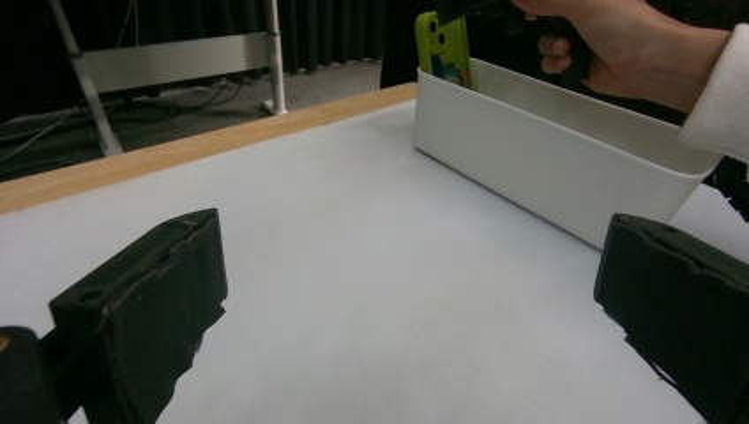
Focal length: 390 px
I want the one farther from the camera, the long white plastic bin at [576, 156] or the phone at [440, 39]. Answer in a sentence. Of the long white plastic bin at [576, 156] and the phone at [440, 39], the one sitting further away is the phone.
